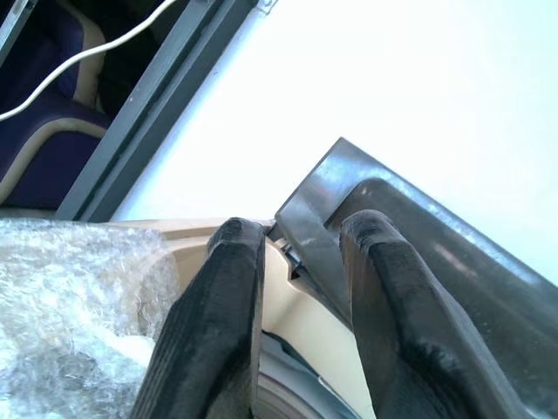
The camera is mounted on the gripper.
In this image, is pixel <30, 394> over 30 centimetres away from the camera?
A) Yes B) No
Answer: B
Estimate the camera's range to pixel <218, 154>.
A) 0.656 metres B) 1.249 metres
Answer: A
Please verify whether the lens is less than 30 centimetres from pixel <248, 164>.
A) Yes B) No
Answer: B
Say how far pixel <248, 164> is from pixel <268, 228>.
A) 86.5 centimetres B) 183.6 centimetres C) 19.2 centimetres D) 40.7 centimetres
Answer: C
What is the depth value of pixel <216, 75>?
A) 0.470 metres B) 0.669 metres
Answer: B
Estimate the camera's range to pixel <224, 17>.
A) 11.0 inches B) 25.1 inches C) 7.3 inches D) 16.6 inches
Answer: B
